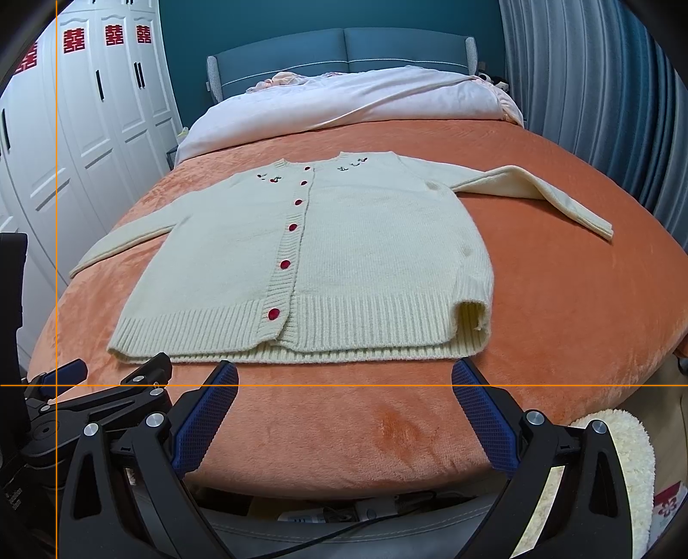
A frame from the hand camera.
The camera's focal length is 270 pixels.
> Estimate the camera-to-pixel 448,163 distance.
Somewhere near 541 mm.
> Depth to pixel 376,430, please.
176 mm, roughly.
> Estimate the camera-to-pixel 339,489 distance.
That's 148 mm.
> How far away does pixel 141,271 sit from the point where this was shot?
Looks like 354 mm.
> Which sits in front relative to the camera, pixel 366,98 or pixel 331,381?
Pixel 331,381 is in front.
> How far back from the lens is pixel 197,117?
Looks like 1538 mm.
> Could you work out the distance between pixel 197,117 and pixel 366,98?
1523 mm or so.
